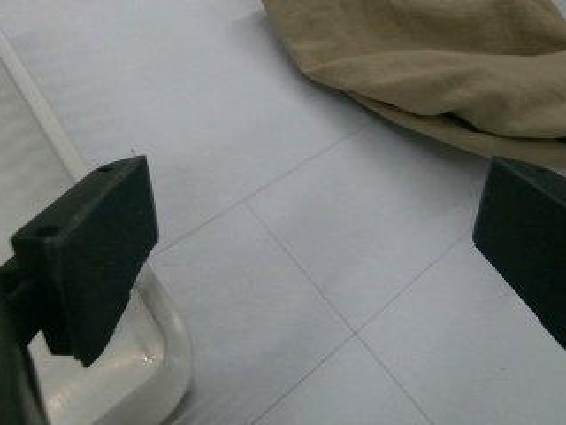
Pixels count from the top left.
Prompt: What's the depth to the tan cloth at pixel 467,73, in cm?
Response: 21.5cm

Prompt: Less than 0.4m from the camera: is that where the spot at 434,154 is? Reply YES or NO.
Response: YES

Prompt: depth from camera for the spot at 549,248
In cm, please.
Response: 7.6cm

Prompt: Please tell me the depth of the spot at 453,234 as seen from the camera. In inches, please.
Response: 8.5in

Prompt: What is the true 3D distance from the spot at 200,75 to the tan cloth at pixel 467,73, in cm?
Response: 17.0cm

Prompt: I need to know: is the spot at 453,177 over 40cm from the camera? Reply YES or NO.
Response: NO

